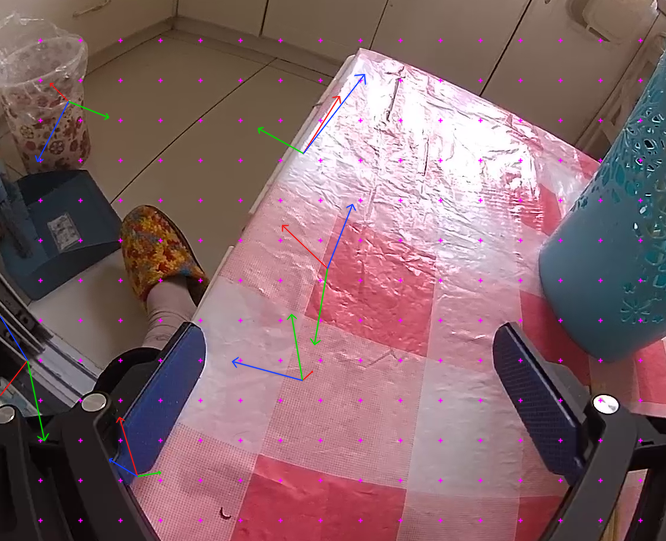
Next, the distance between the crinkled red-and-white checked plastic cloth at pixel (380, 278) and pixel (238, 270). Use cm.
Best guess: 6.2 cm.
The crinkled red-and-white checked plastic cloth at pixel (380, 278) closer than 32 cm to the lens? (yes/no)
yes
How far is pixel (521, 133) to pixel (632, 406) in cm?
It comes to 25.5 cm.
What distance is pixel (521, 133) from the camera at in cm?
Somewhere near 29.2 cm.
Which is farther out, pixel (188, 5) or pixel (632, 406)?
It would be pixel (188, 5).
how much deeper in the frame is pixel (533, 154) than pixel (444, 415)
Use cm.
14.2 cm.
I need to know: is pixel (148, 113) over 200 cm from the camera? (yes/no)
no
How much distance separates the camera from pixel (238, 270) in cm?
Maybe 14.1 cm.
